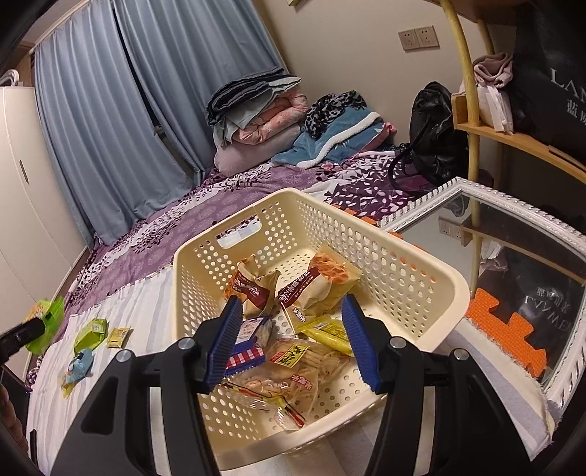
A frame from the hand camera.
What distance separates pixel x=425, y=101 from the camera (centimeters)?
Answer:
49.8 cm.
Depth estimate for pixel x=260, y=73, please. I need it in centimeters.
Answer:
95.9 cm.
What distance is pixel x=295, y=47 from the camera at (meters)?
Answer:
1.097 m.
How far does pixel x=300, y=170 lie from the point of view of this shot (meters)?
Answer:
0.958 m.
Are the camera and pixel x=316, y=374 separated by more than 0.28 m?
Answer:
No.
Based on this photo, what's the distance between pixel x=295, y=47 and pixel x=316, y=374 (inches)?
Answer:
66.7 in.
